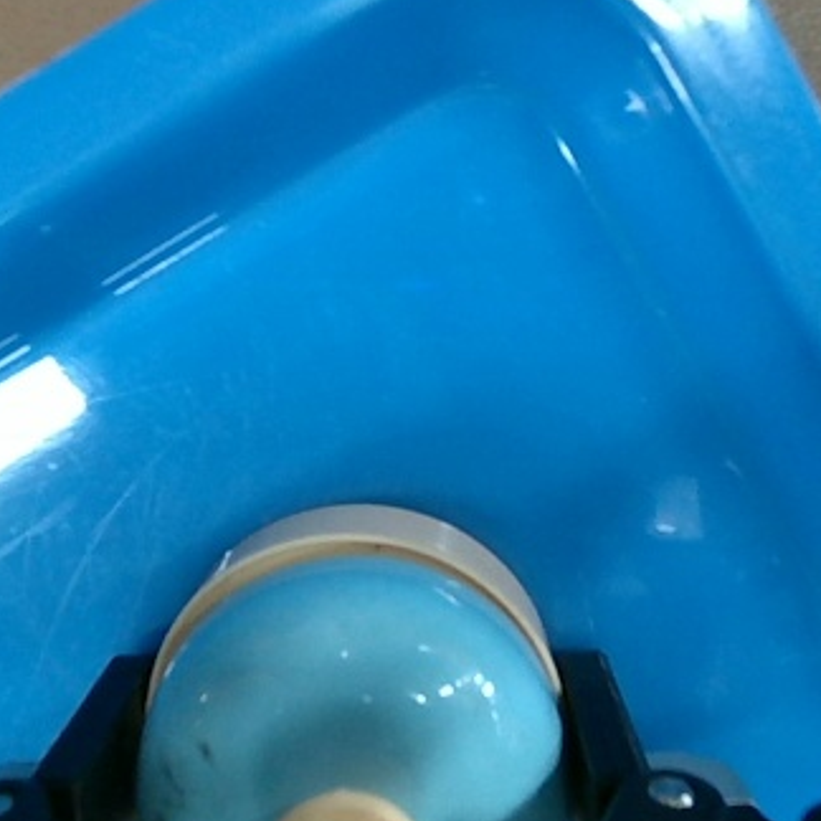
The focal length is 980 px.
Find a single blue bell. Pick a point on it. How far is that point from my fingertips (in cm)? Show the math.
Where the fingertips would meet: pixel (356, 693), depth: about 16.4 cm
Single blue bell: pixel (350, 736), depth: about 11.7 cm
Ahead = object depth - fingertip depth = 11.7 - 16.4 = -4.7 cm
Right of the fingertips: about 0.2 cm
Down from the fingertips: about -1.2 cm
Total distance = sqrt(ahead^2 + right^2 + down^2) = sqrt((-4.7)^2 + 0.2^2 + (-1.2)^2) = 4.9 cm
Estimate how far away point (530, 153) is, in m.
0.144
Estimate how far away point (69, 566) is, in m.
0.153
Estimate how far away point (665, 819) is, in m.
0.107
